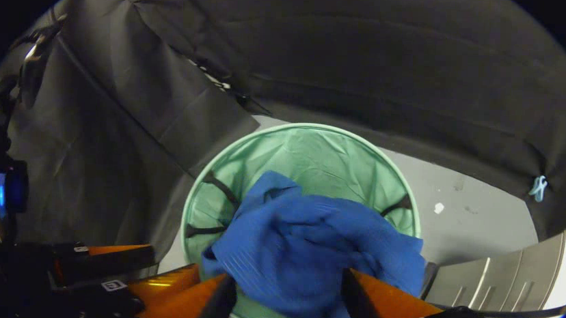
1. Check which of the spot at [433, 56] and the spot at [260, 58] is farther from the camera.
The spot at [260, 58]
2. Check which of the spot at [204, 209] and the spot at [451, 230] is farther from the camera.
The spot at [451, 230]
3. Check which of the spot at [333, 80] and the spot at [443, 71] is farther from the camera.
The spot at [333, 80]
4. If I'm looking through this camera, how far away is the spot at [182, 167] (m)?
0.822 metres
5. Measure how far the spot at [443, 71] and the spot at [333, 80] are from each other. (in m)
0.361 metres
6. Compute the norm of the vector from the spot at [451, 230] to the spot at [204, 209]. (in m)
0.849 metres
